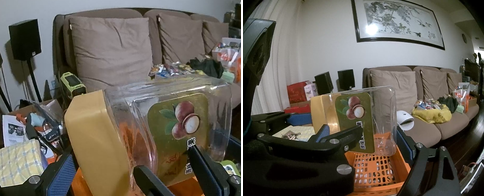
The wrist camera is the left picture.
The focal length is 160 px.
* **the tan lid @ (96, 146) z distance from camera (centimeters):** 9.2
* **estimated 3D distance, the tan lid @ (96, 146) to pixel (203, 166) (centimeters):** 6.5
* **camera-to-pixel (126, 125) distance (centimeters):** 9.5
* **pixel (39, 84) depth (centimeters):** 111.7
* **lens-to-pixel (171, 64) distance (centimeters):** 103.3
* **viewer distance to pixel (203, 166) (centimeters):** 8.0
